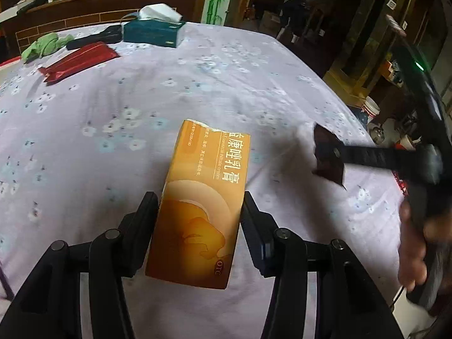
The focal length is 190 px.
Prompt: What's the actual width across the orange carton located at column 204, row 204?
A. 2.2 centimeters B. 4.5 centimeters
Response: B. 4.5 centimeters

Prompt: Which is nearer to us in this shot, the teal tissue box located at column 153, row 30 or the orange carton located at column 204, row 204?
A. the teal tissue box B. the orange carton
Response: B. the orange carton

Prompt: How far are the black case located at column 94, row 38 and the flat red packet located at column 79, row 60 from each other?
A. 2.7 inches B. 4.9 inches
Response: B. 4.9 inches

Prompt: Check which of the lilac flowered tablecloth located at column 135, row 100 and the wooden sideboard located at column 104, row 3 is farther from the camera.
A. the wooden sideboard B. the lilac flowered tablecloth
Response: A. the wooden sideboard

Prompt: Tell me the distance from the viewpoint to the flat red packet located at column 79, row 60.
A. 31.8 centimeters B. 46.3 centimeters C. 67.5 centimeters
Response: A. 31.8 centimeters

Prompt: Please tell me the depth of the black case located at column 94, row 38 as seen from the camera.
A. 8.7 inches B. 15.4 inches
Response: B. 15.4 inches

